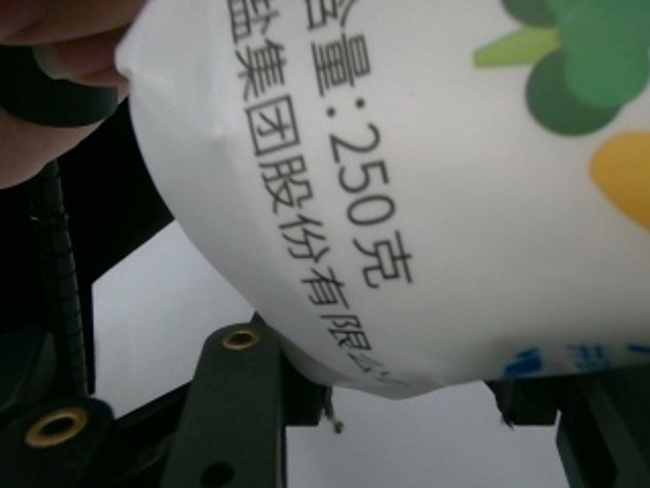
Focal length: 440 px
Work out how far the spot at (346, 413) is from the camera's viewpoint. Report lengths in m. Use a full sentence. In camera coordinates, the spot at (346, 413) has a depth of 0.184 metres.
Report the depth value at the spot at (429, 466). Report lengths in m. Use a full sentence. The distance from the camera to the spot at (429, 466) is 0.152 metres.
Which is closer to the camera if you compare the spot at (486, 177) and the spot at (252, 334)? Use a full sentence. Weighing the spot at (486, 177) against the spot at (252, 334) for camera distance, the nearer is the spot at (486, 177).
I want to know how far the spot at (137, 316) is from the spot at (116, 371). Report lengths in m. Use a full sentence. A straight line from the spot at (137, 316) to the spot at (116, 371) would be 0.044 metres long.
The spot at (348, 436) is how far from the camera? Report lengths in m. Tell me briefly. The spot at (348, 436) is at a depth of 0.176 metres.
